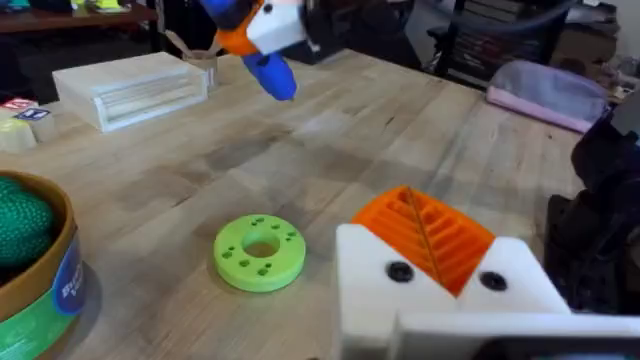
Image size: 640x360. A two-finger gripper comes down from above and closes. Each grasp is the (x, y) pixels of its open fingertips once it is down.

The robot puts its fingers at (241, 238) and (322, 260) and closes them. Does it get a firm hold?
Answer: No

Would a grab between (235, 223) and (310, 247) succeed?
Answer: Yes

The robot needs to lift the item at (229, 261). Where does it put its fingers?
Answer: [[203, 253], [259, 255]]

